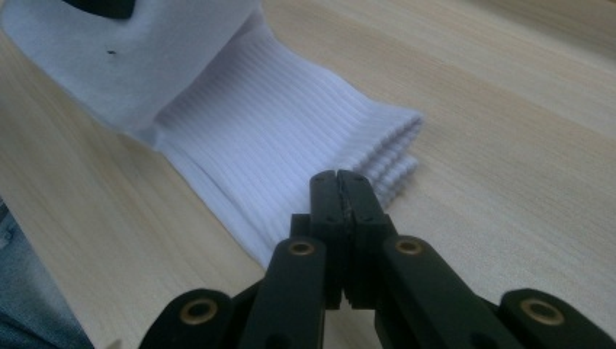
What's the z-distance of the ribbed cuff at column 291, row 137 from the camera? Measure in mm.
Its depth is about 129 mm.

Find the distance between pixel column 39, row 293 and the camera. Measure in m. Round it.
Somewhere near 0.19 m.

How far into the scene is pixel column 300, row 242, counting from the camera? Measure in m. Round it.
0.07 m or so.

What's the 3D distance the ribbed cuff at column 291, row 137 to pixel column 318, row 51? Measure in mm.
roughly 57 mm

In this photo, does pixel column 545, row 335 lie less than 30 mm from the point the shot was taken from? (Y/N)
N

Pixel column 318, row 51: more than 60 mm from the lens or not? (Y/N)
Y

